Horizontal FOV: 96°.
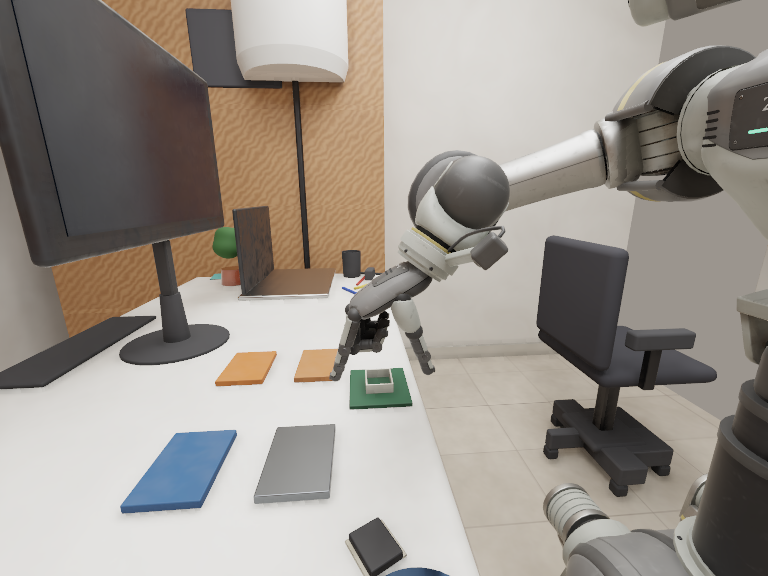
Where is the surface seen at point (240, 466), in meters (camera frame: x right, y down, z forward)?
(-0.195, 0.243, 0.472)

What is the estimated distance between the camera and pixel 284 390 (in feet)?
2.16

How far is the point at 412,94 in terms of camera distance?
2030 mm

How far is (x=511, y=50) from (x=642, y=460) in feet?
7.15

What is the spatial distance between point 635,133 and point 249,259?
117.2 centimetres

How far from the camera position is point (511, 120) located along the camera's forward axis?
2109 millimetres

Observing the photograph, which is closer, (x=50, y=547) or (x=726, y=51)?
(x=50, y=547)

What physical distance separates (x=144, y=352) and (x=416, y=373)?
1.70m

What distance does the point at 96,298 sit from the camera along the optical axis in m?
1.74

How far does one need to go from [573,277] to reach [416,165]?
3.969ft

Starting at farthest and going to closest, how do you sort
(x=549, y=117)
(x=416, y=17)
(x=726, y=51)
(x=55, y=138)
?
(x=549, y=117), (x=416, y=17), (x=55, y=138), (x=726, y=51)

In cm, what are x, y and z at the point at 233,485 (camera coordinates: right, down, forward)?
(-19.1, 25.1, 44.1)

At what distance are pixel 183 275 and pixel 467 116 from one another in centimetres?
182.5

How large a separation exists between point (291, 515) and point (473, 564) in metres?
0.20

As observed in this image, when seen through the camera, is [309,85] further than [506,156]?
No

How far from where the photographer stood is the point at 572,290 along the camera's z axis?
1306 mm

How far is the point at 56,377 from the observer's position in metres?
0.70

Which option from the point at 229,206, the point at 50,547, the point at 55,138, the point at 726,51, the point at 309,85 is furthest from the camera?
the point at 229,206

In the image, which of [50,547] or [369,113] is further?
[369,113]

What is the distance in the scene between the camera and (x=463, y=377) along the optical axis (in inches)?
86.72

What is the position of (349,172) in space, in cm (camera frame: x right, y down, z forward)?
(-16.8, -56.1, 168.5)

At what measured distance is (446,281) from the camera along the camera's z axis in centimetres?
233.6

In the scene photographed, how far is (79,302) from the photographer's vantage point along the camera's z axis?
1739 millimetres
